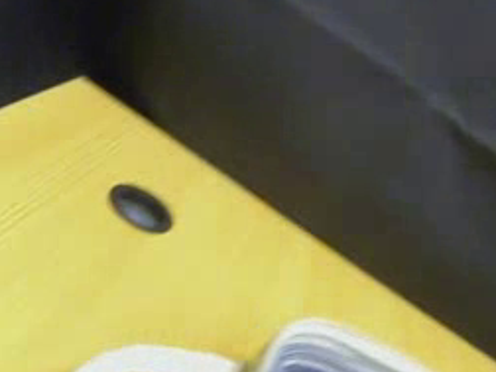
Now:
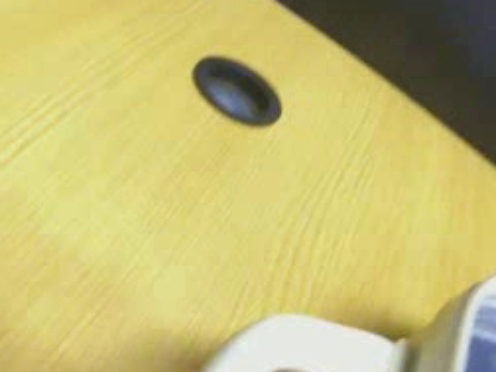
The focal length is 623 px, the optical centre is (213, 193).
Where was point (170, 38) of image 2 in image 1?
[89, 171]
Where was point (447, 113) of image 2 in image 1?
[309, 223]
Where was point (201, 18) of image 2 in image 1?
[115, 155]
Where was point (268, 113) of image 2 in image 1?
[165, 224]
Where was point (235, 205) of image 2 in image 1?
[138, 285]
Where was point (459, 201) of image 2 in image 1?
[316, 289]
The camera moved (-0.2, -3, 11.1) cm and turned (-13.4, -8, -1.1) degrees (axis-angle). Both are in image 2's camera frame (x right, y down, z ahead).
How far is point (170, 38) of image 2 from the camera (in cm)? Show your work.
Same point in image 1: (89, 171)
Lens distortion: too large to triangulate
Depth by eye ≈ 30.4 cm
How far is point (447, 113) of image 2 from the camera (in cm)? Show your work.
Same point in image 1: (309, 223)
Lens distortion: too large to triangulate
Depth by eye ≈ 41.1 cm
